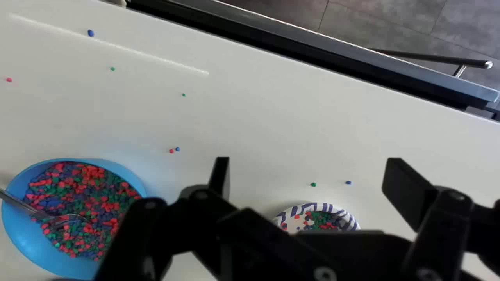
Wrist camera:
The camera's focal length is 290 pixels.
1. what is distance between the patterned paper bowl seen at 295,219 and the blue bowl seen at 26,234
approximately 39.3 cm
